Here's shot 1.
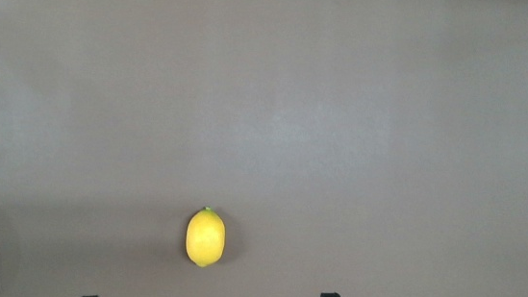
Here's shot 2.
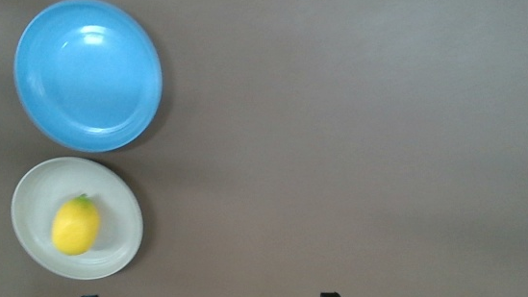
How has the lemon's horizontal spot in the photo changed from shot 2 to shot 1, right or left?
right
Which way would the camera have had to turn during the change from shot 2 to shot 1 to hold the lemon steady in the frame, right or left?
right
